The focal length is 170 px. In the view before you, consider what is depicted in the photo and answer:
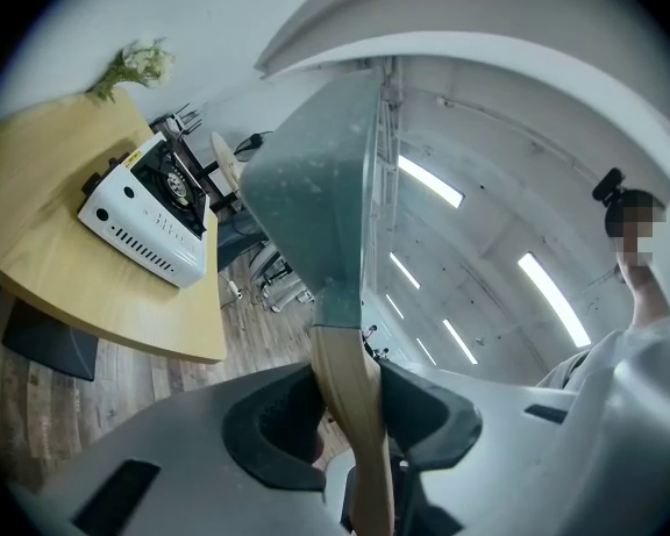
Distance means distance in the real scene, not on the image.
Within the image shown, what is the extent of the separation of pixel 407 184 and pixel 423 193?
0.45 meters

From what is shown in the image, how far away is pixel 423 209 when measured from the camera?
10.561 ft

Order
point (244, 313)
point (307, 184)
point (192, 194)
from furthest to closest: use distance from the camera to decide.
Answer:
point (244, 313)
point (192, 194)
point (307, 184)

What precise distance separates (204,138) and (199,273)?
3.13m

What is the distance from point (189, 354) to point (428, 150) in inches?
124.28

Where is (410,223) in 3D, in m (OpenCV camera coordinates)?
(1.790, -1.080, 3.960)

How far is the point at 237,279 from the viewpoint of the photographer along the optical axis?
2186 millimetres

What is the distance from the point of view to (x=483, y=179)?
1668mm

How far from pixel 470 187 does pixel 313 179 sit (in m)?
2.85

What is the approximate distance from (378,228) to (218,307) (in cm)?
442.1

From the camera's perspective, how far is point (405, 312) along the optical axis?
5753 mm

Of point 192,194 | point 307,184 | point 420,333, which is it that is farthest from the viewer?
point 420,333

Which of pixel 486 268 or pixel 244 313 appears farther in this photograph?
pixel 486 268

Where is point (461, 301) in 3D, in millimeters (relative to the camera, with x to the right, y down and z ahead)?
(2938, 769, 3489)

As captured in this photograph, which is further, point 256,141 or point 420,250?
point 420,250

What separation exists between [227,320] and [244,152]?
232.1 cm

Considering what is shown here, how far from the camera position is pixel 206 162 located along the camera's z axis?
2.33 meters

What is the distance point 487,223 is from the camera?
199.0 centimetres

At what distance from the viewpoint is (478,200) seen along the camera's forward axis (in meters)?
1.93

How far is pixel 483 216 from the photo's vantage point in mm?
2008

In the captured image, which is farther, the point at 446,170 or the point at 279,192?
the point at 446,170

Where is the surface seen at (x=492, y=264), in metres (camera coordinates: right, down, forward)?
(2.554, -0.085, 2.253)

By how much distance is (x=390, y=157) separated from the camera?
9.422ft
